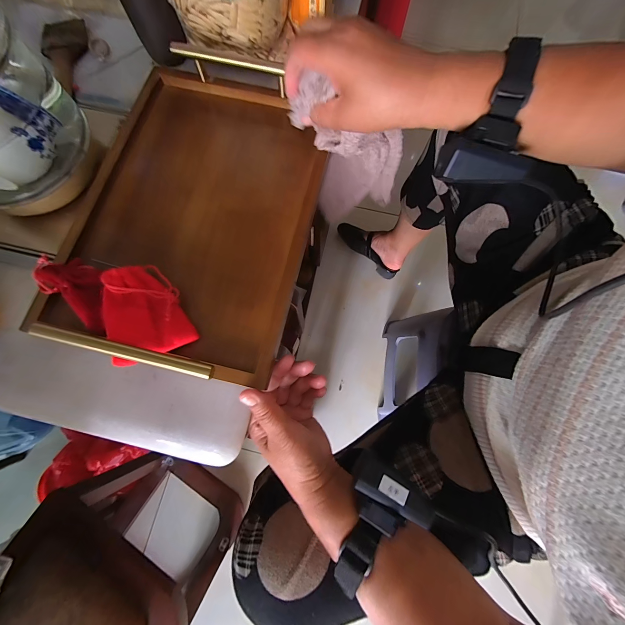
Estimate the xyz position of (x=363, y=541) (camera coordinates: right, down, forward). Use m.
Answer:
(0.043, 0.191, 0.230)

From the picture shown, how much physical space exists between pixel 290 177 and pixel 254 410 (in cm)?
24.2

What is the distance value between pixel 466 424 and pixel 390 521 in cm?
17.9

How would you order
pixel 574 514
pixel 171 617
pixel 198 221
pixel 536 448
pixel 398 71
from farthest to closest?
pixel 171 617 → pixel 198 221 → pixel 398 71 → pixel 536 448 → pixel 574 514

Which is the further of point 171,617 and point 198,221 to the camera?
point 171,617

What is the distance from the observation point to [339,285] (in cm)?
81.9

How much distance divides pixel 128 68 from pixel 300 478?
525 mm

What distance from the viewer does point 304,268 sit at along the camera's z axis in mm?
723

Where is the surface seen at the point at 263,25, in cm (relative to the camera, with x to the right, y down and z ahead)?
(-5.2, -30.6, 29.4)

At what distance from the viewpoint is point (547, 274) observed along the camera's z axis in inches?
13.58

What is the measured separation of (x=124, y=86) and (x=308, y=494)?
1.706 feet

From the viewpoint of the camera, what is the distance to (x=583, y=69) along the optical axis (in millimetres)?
199

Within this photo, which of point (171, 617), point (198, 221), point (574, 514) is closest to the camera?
point (574, 514)

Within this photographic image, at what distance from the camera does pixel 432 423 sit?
1.188 feet

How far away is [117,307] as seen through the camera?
0.792 feet

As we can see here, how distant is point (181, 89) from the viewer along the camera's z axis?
327 mm

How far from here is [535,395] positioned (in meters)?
0.223

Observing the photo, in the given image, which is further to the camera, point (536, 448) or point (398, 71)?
point (398, 71)

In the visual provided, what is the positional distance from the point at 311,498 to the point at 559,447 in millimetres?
189

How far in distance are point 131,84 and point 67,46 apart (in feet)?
0.293

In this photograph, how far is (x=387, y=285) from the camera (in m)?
0.825

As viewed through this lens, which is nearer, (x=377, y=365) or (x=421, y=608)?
(x=421, y=608)

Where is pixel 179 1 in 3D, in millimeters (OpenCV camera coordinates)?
(-136, -316, 280)
